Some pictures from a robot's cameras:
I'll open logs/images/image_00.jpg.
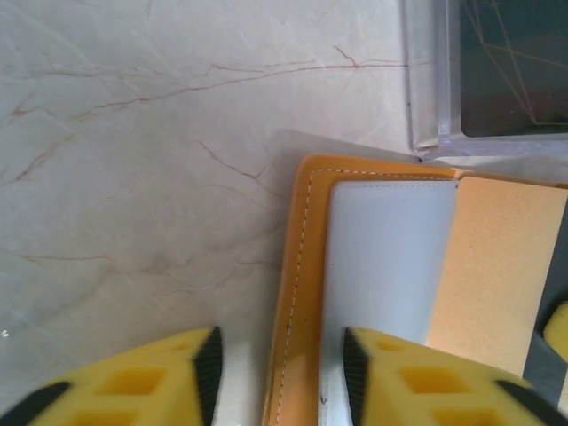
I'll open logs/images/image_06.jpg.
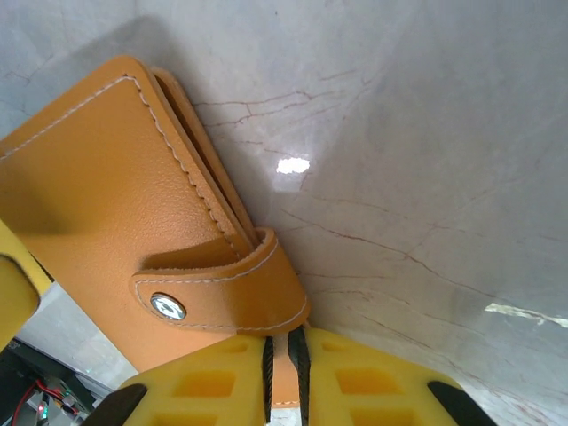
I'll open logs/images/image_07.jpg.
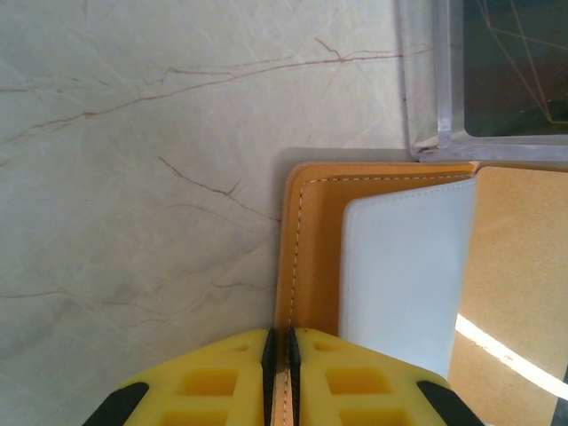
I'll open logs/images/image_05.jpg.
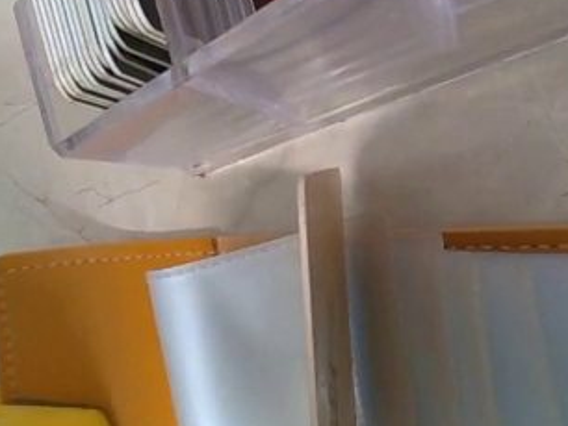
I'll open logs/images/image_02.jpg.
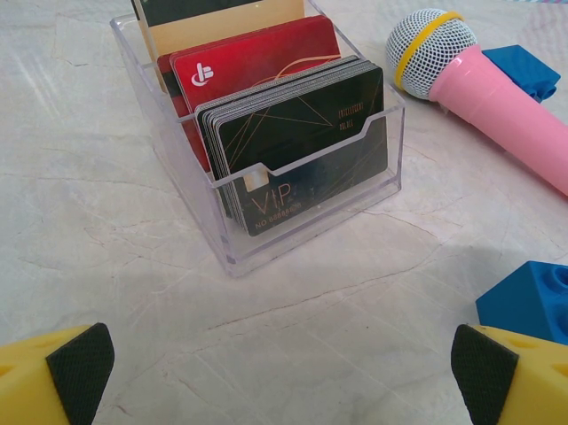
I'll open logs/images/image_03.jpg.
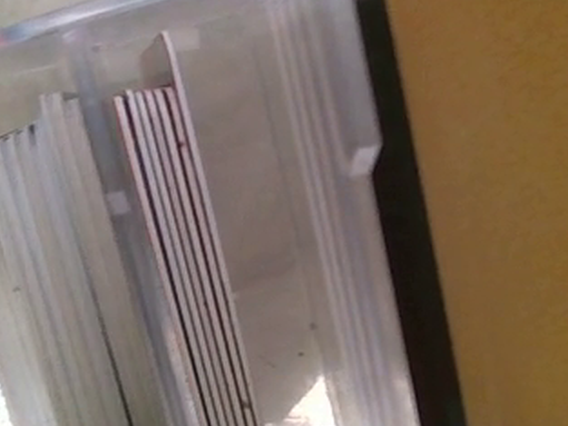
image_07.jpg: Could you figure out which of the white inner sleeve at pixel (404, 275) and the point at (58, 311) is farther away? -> The white inner sleeve at pixel (404, 275)
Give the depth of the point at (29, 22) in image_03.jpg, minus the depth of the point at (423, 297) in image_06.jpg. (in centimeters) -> 6 cm
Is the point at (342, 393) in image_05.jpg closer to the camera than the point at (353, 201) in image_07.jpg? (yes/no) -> No
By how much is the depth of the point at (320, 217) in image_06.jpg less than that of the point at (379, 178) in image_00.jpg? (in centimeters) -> 2 cm
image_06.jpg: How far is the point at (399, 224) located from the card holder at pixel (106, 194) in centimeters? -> 6 cm
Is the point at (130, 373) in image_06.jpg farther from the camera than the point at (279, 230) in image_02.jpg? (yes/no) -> Yes
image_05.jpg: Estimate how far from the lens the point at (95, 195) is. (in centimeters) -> 17 cm
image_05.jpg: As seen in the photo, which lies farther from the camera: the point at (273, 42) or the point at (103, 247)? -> The point at (103, 247)
